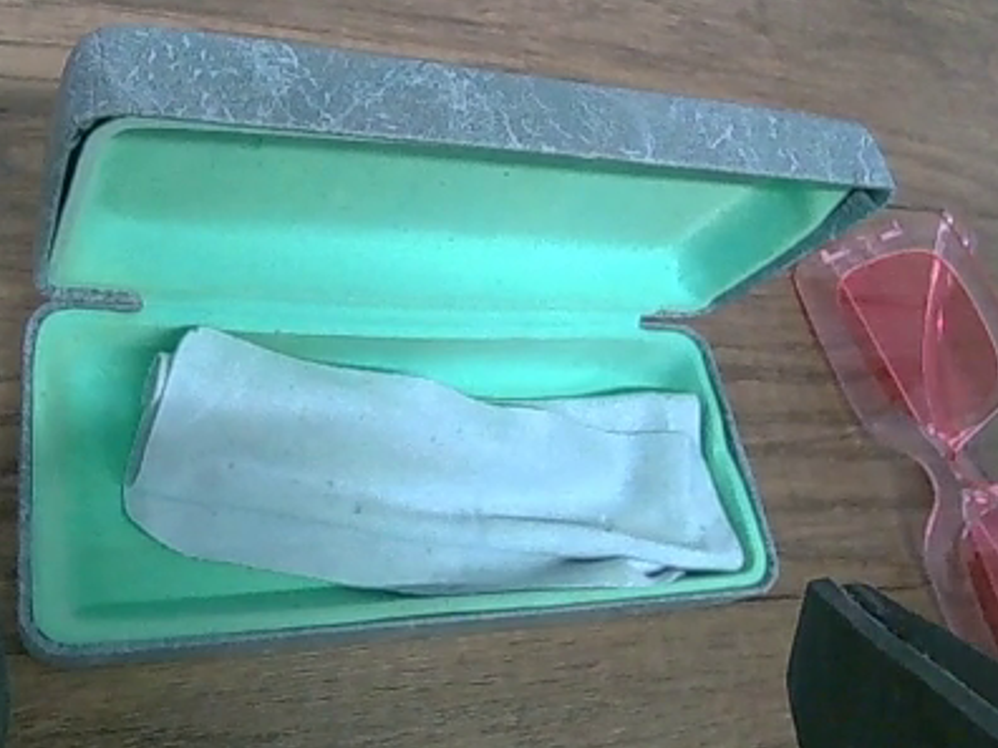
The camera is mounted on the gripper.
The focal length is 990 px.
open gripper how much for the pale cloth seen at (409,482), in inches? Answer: around 1.7 in
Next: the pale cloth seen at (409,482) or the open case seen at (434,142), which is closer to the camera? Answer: the open case
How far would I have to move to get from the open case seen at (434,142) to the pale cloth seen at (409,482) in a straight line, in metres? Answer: around 0.082 m
